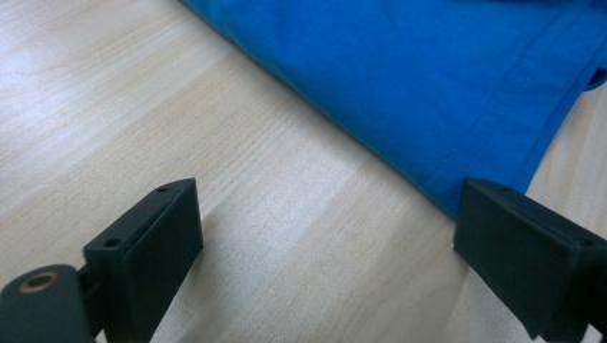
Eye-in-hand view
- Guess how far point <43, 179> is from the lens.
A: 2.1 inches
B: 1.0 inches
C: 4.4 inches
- C: 4.4 inches
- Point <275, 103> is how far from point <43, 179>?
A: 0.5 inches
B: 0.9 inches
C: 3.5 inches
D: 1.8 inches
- C: 3.5 inches
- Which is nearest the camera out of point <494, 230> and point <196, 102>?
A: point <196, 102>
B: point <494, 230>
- B: point <494, 230>
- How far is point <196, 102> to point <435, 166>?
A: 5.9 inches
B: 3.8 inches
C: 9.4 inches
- B: 3.8 inches
